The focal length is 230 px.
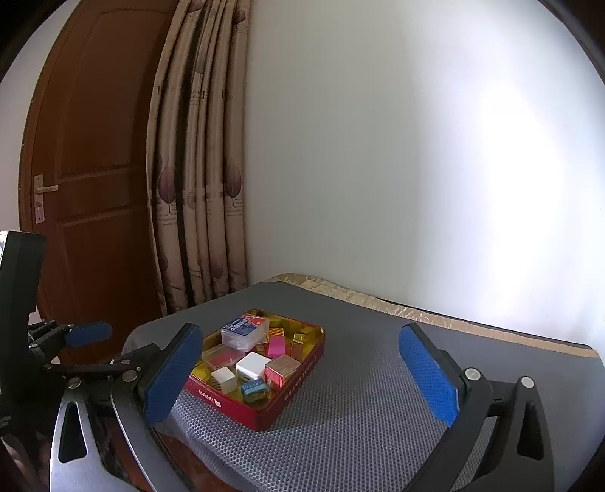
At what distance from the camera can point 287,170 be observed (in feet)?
2.53

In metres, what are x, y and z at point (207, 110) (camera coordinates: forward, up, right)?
(0.741, 0.573, -0.365)

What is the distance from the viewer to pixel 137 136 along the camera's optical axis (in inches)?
26.87

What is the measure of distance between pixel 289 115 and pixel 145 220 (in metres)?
0.69

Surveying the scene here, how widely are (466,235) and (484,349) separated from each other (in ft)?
0.96

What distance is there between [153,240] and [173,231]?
8.2 centimetres

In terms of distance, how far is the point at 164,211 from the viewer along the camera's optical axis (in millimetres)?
701

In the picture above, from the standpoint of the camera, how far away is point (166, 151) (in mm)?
656

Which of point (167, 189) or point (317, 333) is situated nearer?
point (317, 333)

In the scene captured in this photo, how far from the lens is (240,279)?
976 mm

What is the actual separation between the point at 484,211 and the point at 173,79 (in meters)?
1.11

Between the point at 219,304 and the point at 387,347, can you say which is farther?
the point at 219,304

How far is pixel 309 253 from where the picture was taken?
2.593ft

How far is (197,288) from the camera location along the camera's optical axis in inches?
33.57

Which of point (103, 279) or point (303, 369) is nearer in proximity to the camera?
point (303, 369)

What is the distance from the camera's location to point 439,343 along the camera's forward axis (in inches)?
17.44

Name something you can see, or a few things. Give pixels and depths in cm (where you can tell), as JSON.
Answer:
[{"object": "brown wooden door", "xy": [95, 151]}, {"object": "grey dotted mat", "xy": [359, 397], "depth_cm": 31.9}]

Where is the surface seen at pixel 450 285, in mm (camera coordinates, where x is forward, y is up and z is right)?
(523, -87, 416)
